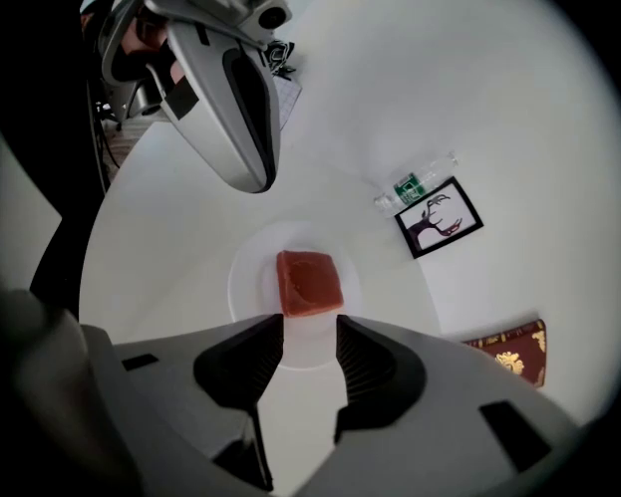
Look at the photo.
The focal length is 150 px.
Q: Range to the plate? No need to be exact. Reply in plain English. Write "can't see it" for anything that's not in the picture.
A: The distance from the camera to the plate is 126mm.
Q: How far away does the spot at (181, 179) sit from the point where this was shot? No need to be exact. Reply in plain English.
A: The distance between the lens and the spot at (181, 179) is 125mm.
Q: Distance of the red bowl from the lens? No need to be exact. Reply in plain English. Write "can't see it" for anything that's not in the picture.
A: can't see it
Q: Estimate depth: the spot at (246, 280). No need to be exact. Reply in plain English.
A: As far as I can tell, the spot at (246, 280) is 123mm from the camera.
